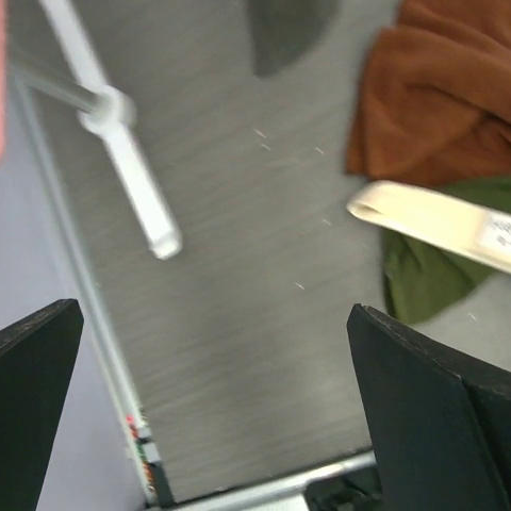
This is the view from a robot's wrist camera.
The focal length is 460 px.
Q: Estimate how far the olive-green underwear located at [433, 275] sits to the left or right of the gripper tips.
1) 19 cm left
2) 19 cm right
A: 2
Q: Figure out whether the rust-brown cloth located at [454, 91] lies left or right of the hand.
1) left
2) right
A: 2
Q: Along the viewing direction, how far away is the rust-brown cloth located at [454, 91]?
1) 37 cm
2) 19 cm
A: 1
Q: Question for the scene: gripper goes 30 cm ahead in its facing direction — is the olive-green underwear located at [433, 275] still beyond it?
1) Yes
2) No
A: 2
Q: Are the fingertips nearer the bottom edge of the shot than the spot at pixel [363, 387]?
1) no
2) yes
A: 1
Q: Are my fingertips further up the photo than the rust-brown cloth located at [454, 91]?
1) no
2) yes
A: 1
